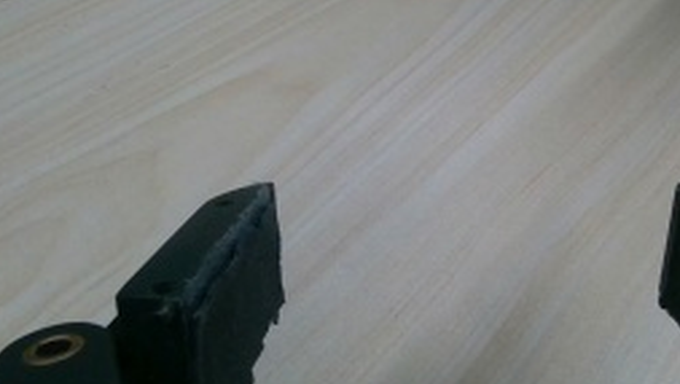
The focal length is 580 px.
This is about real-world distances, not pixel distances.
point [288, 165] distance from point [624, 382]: 111 mm
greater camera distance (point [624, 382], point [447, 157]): Point [447, 157]
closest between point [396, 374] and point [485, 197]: Point [396, 374]
